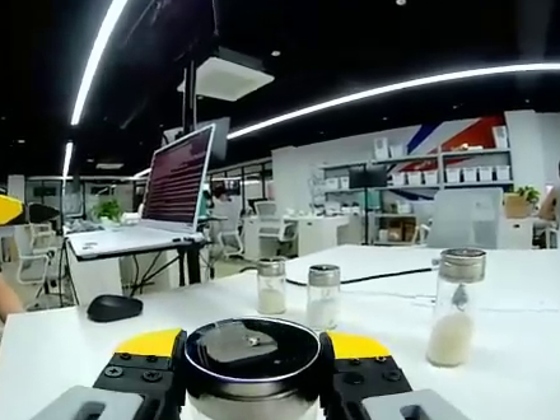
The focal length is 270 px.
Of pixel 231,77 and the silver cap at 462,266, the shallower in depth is the silver cap at 462,266.
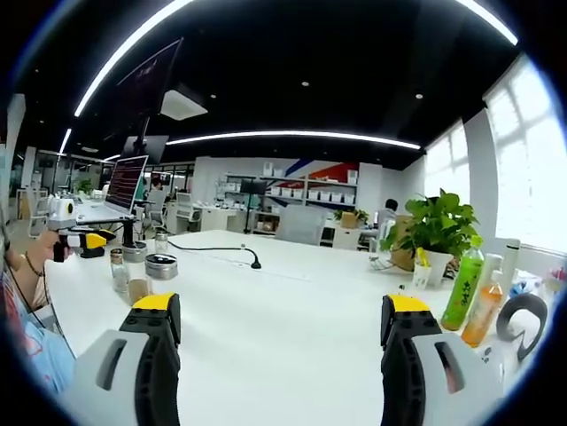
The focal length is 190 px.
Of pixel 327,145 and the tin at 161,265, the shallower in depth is the tin at 161,265.
